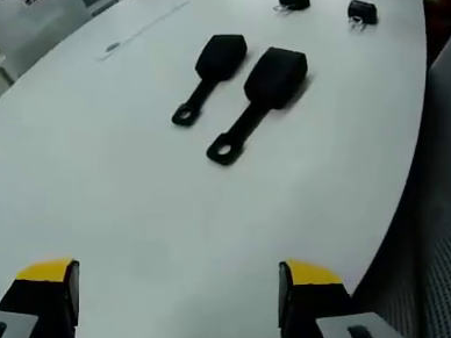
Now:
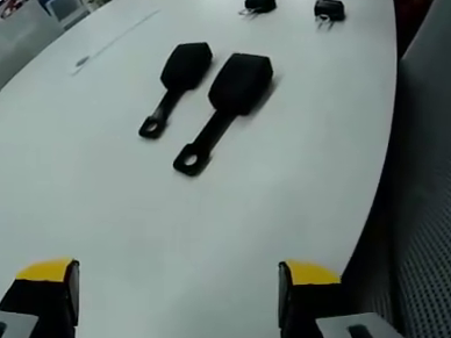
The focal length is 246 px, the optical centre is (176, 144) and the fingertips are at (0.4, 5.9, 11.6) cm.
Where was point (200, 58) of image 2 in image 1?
[235, 50]
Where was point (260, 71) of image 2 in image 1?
[296, 67]
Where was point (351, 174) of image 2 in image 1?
[379, 176]
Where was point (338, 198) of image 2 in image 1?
[365, 198]
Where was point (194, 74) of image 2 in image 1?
[229, 66]
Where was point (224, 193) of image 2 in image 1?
[256, 184]
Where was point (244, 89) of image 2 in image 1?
[279, 84]
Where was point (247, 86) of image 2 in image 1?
[282, 81]
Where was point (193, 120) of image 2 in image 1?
[227, 110]
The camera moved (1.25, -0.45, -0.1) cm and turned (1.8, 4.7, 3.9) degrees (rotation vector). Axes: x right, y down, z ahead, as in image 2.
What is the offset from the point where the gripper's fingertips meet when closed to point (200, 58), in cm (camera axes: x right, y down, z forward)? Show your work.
Match in image 1: (235, 50)
Lens distortion: small
With the camera's turn undone = (235, 50) rotated by (-1.8, -4.7, -3.9) degrees = (207, 57)
Parallax in x = 207 - 200 = 7 px, too small to triangulate
Depth by eye ≈ 30.5 cm
Right of the camera ≈ 3.2 cm
Down from the camera ≈ -11.2 cm
Offset = (right, down, depth) - fingertips = (3.2, -11.2, 30.5) - (0.4, 5.9, 11.6) = (2.8, -17.1, 18.9) cm
If I closed now, would that point be between the fingertips? no
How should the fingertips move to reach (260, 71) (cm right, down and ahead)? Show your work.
Match in image 1: (296, 67)
Lens distortion: too large to triangulate
Depth by eye ≈ 24.2 cm
Right of the camera ≈ 9.0 cm
Down from the camera ≈ -7.8 cm
Offset = (right, down, depth) - fingertips = (9.0, -7.8, 24.2) - (0.4, 5.9, 11.6) = (8.6, -13.7, 12.6) cm
If I closed now, would that point be between the fingertips? no
